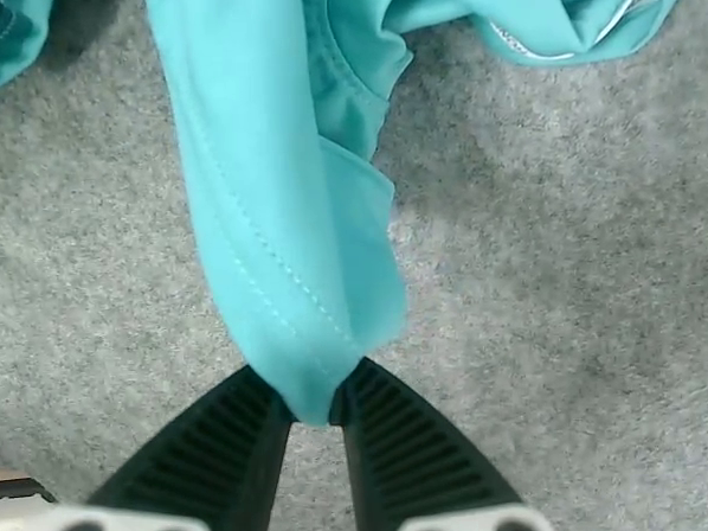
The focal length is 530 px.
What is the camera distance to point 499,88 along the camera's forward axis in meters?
0.181

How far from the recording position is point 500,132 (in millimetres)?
187

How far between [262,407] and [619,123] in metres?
0.157

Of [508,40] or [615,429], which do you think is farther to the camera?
[615,429]

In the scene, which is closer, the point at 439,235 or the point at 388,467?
the point at 388,467

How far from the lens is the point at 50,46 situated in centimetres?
17.6

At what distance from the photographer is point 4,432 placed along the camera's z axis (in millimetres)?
239

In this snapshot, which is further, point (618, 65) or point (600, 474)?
point (600, 474)

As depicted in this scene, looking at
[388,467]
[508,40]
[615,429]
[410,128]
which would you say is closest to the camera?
[388,467]

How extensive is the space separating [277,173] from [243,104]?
1.4 cm

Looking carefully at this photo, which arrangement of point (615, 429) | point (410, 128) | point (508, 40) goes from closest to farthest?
point (508, 40)
point (410, 128)
point (615, 429)

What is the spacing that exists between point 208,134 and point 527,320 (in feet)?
0.519

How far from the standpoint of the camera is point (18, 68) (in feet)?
0.516

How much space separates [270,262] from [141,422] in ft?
0.558

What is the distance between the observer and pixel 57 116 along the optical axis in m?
0.186

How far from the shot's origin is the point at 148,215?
0.199 metres

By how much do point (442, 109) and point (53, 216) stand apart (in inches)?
5.79

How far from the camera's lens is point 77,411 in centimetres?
23.5

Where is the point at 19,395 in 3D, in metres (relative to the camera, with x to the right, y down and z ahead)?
(-0.144, 0.056, 0.231)

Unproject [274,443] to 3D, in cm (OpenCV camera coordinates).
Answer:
(-1.5, 3.4, 10.1)

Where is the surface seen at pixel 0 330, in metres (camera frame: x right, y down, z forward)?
(-0.144, 0.026, 0.219)

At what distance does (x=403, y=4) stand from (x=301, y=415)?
0.107 metres

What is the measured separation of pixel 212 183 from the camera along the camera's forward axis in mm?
103
